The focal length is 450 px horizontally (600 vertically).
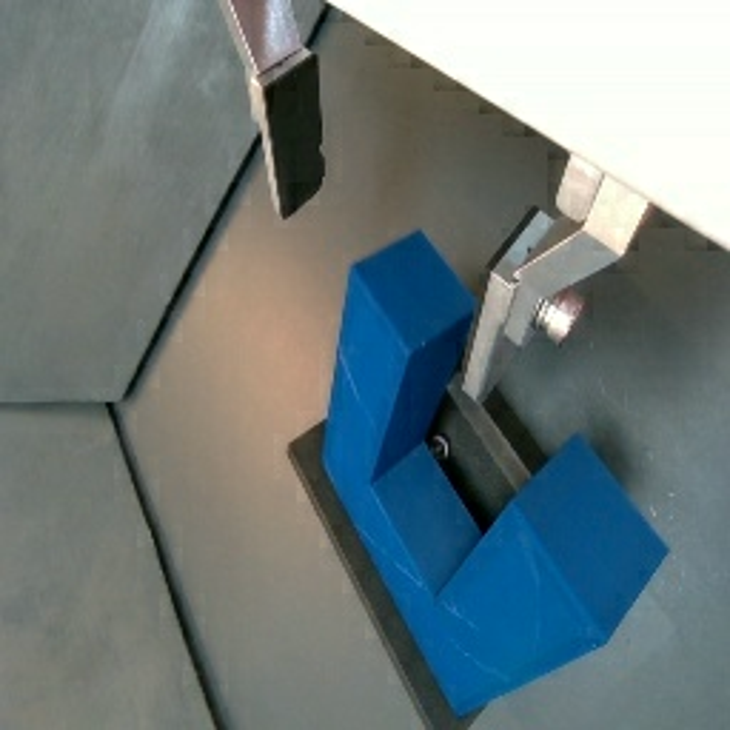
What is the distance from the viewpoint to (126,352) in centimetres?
33.5

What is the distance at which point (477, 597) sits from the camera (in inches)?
5.33

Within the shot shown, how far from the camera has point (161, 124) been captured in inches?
11.22

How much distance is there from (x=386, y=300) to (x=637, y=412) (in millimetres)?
115

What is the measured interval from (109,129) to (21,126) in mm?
56

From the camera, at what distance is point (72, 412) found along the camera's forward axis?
0.356 m

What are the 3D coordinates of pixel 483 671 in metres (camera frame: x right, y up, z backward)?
(0.042, -0.077, -0.147)

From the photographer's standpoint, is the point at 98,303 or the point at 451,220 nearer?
the point at 451,220

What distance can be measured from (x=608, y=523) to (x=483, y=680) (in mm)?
66

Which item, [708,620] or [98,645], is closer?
[708,620]

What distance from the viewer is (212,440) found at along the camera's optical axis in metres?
0.303

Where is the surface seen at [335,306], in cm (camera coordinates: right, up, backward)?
(-1.3, 2.5, -25.7)

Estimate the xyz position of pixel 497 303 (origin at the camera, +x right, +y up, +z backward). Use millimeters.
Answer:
(34, 11, -106)

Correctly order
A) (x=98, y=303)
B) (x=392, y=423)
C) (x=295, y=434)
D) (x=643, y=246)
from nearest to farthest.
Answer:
(x=392, y=423) → (x=643, y=246) → (x=295, y=434) → (x=98, y=303)

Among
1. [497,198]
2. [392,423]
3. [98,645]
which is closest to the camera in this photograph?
[392,423]

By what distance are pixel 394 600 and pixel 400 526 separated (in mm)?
36

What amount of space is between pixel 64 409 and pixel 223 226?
0.593 feet

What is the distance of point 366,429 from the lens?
0.541ft

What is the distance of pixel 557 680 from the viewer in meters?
0.186

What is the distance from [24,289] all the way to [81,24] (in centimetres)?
14.5

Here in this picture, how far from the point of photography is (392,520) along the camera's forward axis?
0.172 meters

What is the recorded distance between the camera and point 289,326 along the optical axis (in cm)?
27.3

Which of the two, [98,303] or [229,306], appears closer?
[229,306]
